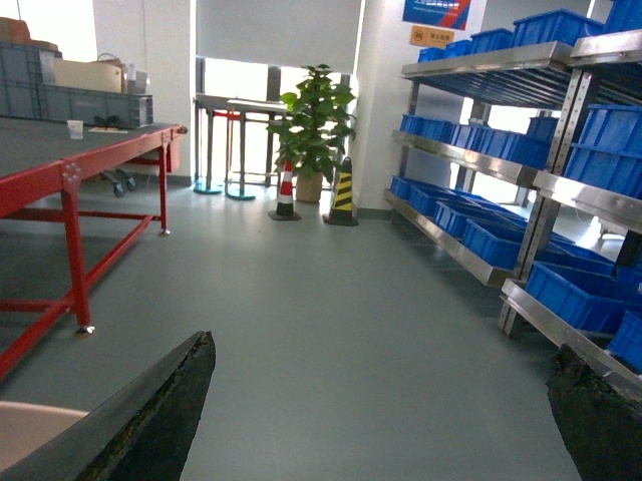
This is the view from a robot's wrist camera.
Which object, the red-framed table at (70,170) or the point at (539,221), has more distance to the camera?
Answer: The point at (539,221)
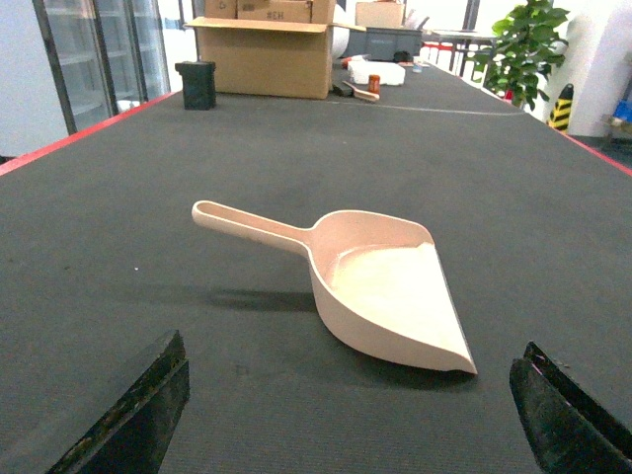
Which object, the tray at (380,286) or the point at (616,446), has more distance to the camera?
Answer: The tray at (380,286)
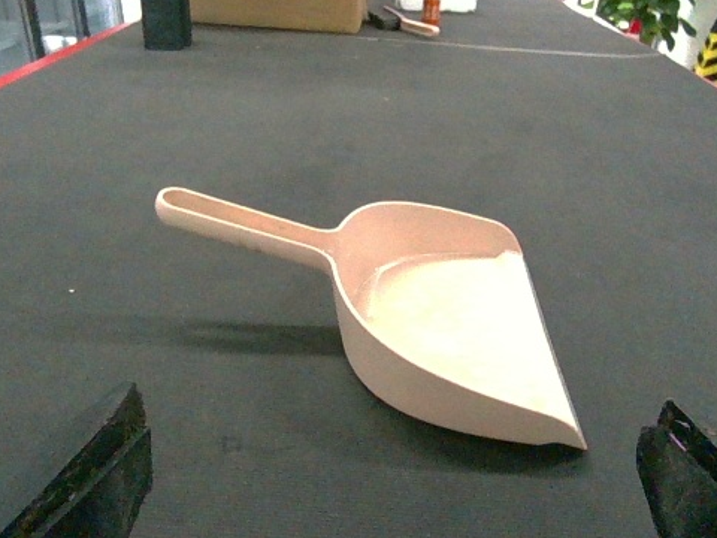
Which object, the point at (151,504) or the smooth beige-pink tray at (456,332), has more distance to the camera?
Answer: The smooth beige-pink tray at (456,332)
